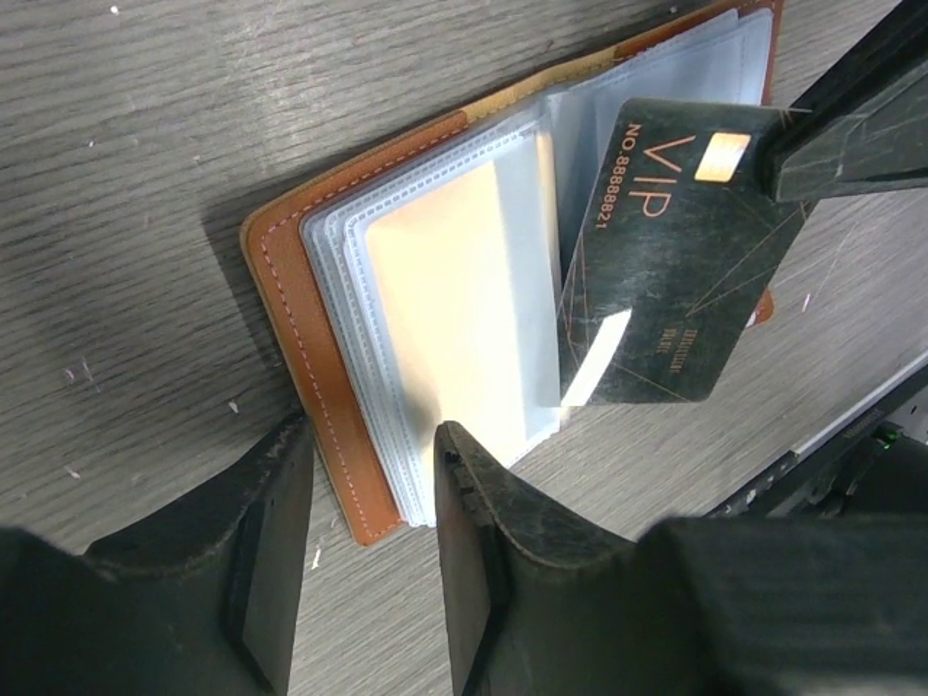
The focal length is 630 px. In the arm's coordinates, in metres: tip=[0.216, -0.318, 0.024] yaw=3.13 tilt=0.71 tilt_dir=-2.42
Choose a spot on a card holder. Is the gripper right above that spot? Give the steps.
Card holder: at (335, 361)
Going straight down, the gripper lands at: (369, 426)
Gap right in the image ≈ -0.008 m
Gap up in the image ≈ 0.020 m
Image right, in the arm's axes = (cos(yaw), sin(yaw)) = (cos(3.13), sin(3.13)) = (-1.000, 0.012)
Image up, in the arm's axes = (-sin(yaw), cos(yaw)) = (-0.012, -1.000)
Move = gap right × image right + gap up × image up = -0.008 × (-1.000, 0.012) + 0.020 × (-0.012, -1.000) = (0.008, -0.020) m
Goal = tip + move = (0.216, -0.318) + (0.008, -0.020) = (0.224, -0.338) m
Length of the move = √(0.008² + (-0.020)²) = 0.022 m
Lined up (within 0.02 m)? 0.022 ≥ 0.02, so no
